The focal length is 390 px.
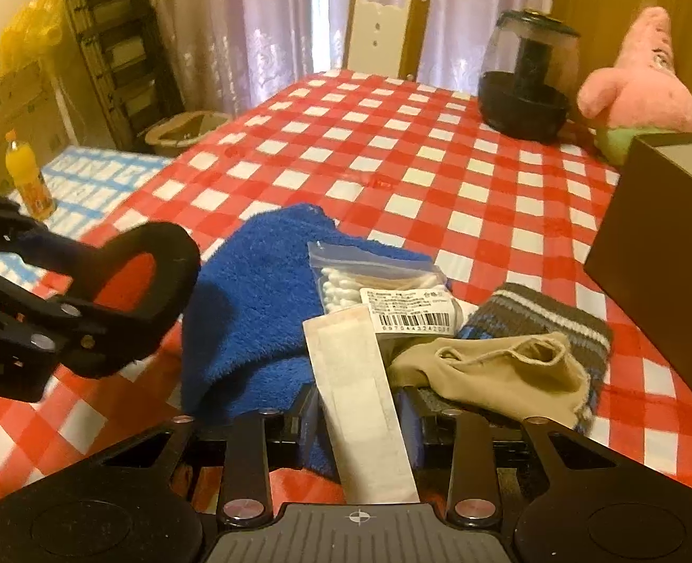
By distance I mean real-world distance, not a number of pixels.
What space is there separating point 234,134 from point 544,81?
0.38 metres

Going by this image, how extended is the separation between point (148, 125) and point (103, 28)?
0.63 meters

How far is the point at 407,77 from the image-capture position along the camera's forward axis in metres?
0.88

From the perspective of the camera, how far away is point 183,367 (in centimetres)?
19.2

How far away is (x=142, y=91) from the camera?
1.76 m

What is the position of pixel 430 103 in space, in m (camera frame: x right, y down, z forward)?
(0.117, -0.253, 0.511)

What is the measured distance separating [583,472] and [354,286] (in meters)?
0.16

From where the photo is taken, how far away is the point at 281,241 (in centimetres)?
23.6

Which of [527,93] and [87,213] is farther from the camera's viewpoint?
[87,213]

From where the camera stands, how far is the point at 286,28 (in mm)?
1384

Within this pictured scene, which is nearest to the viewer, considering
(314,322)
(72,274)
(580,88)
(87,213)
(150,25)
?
(314,322)

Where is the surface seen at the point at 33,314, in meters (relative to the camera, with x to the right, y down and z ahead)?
(-0.095, 0.009, 0.091)

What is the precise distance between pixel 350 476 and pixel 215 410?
8.9 centimetres

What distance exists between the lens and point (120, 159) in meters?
1.06

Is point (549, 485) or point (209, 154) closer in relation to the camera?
point (549, 485)

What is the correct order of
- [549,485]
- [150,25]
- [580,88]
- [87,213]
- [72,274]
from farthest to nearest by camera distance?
[150,25], [87,213], [580,88], [72,274], [549,485]

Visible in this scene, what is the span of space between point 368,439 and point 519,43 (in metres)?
0.48

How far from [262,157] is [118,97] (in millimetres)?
1843

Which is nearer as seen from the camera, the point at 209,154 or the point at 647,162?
the point at 647,162

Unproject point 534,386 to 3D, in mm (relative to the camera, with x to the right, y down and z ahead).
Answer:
(89, 49, 167)

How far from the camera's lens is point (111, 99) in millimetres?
1603

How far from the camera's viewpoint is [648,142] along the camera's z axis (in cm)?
20.1

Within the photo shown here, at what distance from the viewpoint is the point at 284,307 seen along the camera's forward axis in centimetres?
20.9
